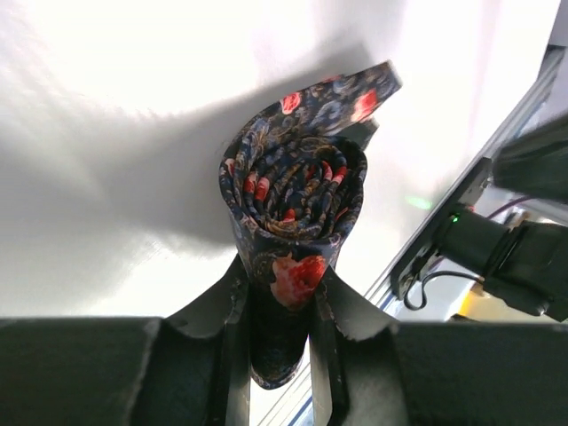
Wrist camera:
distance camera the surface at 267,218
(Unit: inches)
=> 4.6 in
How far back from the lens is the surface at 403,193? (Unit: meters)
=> 0.300 m
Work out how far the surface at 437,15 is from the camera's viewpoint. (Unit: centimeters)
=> 21.4 cm
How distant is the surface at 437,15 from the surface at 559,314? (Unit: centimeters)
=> 28.5 cm
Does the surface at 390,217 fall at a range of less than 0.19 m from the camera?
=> nope
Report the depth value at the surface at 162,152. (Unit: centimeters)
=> 12.6 cm
